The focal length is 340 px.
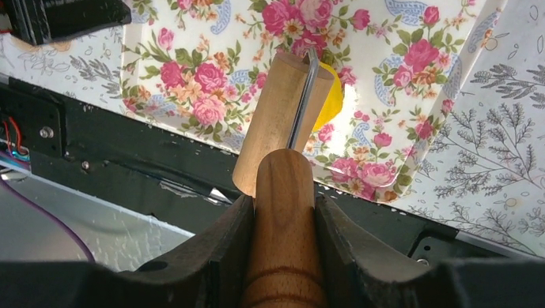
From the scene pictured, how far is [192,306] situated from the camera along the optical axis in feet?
0.202

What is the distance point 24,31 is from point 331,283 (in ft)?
0.789

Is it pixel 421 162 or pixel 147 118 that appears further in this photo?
pixel 147 118

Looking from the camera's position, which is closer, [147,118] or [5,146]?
[147,118]

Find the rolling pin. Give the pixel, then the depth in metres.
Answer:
(279, 125), 0.210 metres

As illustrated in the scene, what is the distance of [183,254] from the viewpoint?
8.5 cm

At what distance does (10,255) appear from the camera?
53.0 centimetres

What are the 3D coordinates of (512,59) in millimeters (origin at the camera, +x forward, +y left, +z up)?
(264, -191, 75)

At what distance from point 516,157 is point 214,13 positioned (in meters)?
0.296

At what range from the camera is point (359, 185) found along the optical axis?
0.334 metres

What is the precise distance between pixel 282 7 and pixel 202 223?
0.828 feet

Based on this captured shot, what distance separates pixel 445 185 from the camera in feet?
1.043

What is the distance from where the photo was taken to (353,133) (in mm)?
317

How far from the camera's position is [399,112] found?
0.982ft

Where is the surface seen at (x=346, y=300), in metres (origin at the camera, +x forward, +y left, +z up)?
(0.079, -0.018, -0.034)

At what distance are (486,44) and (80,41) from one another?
37.8 centimetres

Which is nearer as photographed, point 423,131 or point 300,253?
point 300,253

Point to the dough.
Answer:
(329, 99)

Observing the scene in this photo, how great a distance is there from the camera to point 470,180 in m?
0.310
